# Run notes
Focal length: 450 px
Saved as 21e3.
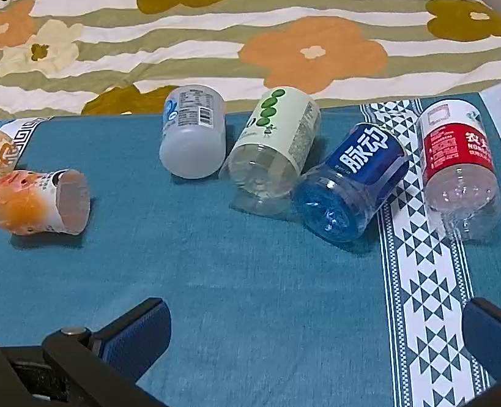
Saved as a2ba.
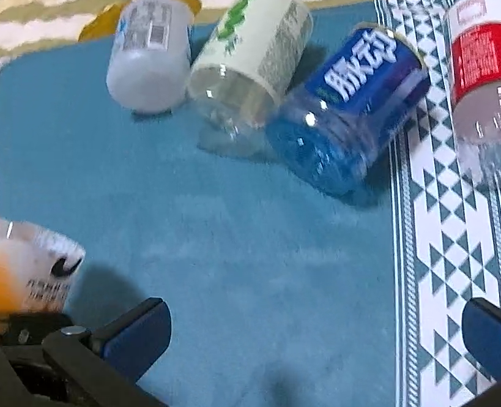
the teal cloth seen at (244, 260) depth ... 0.27 m
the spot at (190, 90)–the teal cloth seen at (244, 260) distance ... 0.11 m
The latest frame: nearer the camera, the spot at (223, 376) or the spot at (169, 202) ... the spot at (223, 376)
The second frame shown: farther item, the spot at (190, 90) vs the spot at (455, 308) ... the spot at (190, 90)
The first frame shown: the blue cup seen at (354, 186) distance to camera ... 0.33 m
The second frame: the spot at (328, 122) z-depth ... 0.23 m
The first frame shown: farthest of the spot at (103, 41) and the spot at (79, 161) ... the spot at (103, 41)
